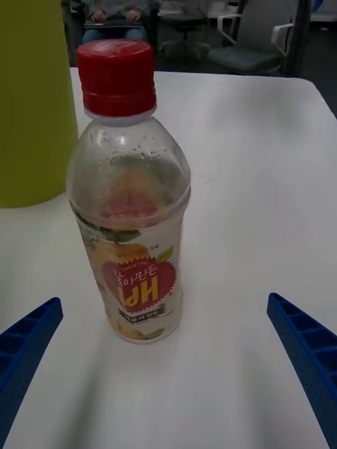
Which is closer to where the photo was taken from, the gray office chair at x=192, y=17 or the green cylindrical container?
The green cylindrical container.
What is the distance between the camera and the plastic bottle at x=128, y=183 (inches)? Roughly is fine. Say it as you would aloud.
Five inches.
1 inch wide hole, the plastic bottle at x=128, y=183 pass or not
Nope.
